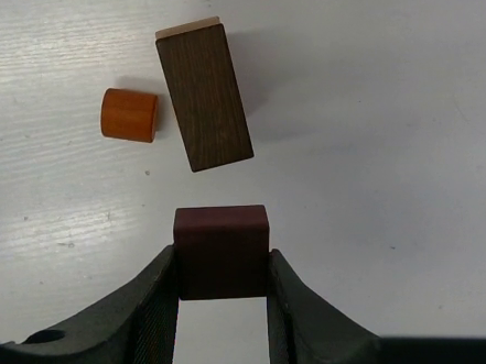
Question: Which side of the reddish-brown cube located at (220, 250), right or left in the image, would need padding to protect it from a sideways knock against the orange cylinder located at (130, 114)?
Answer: left

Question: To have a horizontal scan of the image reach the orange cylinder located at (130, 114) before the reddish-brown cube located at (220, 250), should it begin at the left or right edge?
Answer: left

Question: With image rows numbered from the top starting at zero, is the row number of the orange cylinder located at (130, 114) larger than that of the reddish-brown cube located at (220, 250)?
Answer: no

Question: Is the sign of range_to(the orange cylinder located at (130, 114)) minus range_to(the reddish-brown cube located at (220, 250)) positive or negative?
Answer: positive

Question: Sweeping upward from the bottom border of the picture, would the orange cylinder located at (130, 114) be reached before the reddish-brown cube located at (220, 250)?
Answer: no

